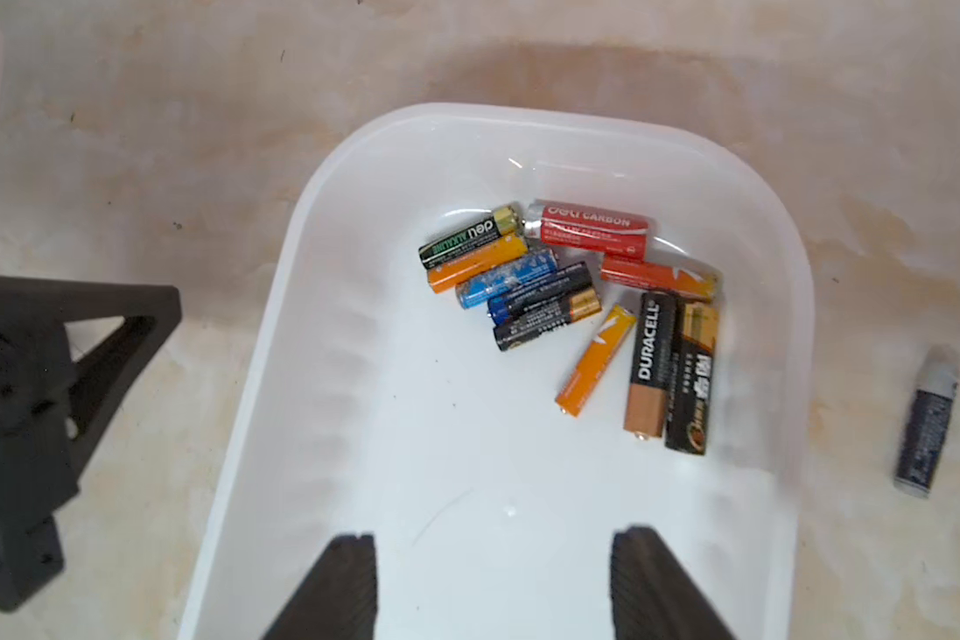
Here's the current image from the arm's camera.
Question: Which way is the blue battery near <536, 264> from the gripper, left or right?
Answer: right

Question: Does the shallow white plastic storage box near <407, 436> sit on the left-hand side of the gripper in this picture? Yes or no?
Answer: yes

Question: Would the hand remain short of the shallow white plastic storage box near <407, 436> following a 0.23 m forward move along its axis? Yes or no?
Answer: no

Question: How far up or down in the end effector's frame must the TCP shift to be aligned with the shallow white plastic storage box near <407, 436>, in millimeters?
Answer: down 86 mm

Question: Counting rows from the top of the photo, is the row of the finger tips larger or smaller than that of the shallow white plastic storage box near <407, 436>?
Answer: larger

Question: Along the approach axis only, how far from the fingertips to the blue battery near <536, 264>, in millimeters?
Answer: 147 mm

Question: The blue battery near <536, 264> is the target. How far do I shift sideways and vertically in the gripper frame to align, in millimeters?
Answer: right 19 mm, down 25 mm

